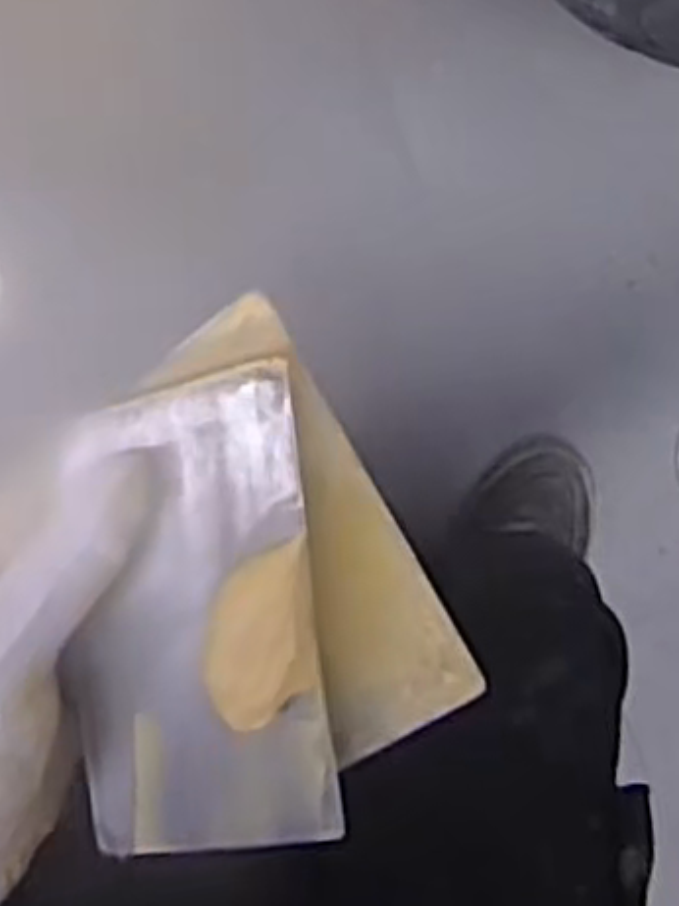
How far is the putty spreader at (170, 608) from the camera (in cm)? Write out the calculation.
Endpoints: (161, 390), (219, 850)
Actual size ≈ 13.3 cm
Apparent size = √((219 − 161)² + (850 − 390)²) = 464 px
Focal length ≈ 1360 px
Depth = focal length × actual size ÷ apparent size = 1360 × 13.3 ÷ 464 = 39.0 cm
